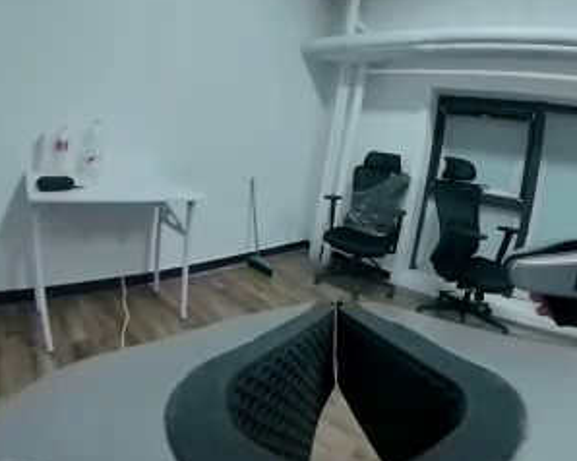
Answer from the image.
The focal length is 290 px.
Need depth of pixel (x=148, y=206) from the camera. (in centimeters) 186.9 cm
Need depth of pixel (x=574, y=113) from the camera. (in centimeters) 158.2 cm
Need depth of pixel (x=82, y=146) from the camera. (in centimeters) 143.0 cm
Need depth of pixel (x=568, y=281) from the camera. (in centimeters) 16.5 cm
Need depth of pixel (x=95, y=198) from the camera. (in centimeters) 109.3 cm
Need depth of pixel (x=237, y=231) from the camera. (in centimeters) 251.2 cm
